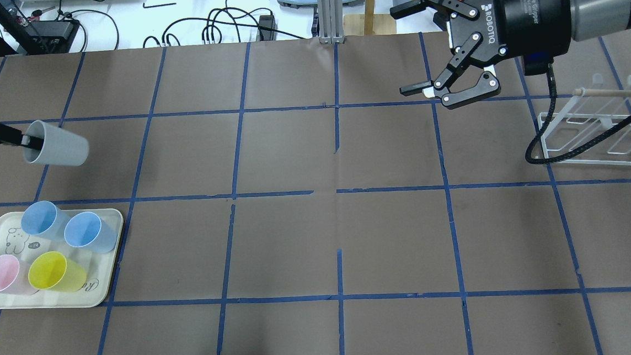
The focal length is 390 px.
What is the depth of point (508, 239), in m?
0.815
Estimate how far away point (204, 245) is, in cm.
84.9
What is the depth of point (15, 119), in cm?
103.0
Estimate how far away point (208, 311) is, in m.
0.790
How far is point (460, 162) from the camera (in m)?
0.900
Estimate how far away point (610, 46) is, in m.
1.007
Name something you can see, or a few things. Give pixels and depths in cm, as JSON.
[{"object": "aluminium frame post", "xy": [330, 10], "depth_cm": 96.9}]
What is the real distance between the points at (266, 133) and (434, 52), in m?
0.503
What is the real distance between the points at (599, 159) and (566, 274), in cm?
29.1
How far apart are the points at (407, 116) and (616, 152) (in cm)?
48.0
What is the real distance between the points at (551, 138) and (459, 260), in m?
0.385
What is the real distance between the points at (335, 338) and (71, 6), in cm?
139.1
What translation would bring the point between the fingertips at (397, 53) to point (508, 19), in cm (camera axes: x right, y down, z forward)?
8.9, 0.1, -8.6
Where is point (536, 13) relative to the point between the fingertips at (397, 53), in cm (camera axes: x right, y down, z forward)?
11.0, 0.0, -9.6
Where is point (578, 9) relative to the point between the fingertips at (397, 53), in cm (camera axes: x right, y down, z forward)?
14.1, 0.1, -10.7
